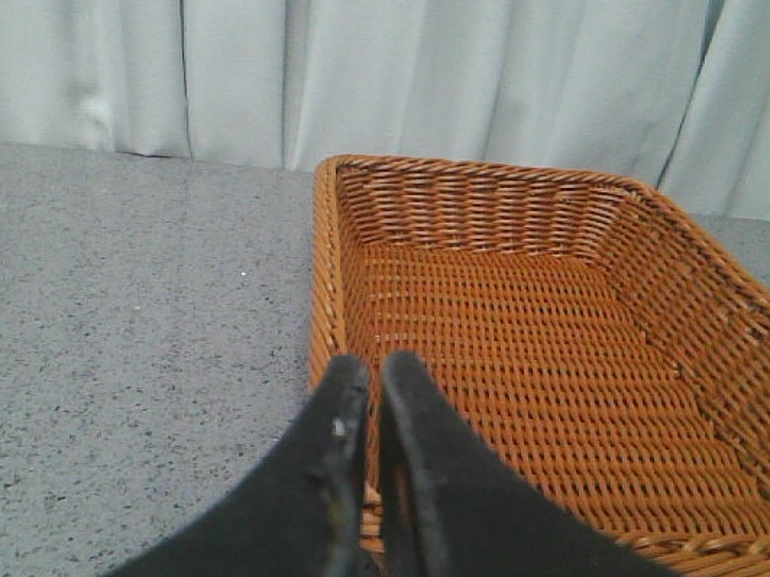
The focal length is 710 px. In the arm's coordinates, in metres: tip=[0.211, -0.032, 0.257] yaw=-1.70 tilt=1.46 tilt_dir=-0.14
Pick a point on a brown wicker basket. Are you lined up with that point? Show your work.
Brown wicker basket: pixel (634, 373)
Where the gripper would land if it went straight down: below the image
Offset right in the image ≈ 0.170 m
Offset up in the image ≈ 0.225 m
Image right, in the arm's axes = (cos(yaw), sin(yaw)) = (cos(-1.70), sin(-1.70)) = (-0.129, -0.992)
Image up, in the arm's axes = (-sin(yaw), cos(yaw)) = (0.992, -0.129)
Move = offset right × image right + offset up × image up = 0.170 × (-0.129, -0.992) + 0.225 × (0.992, -0.129) = (0.201, -0.198) m
Target = tip + move = (0.211, -0.032) + (0.201, -0.198) = (0.412, -0.230) m
Distance to move = √(0.201² + (-0.198)²) = 0.282 m
Lined up (within 0.02 m)? 0.282 ≥ 0.02, so no
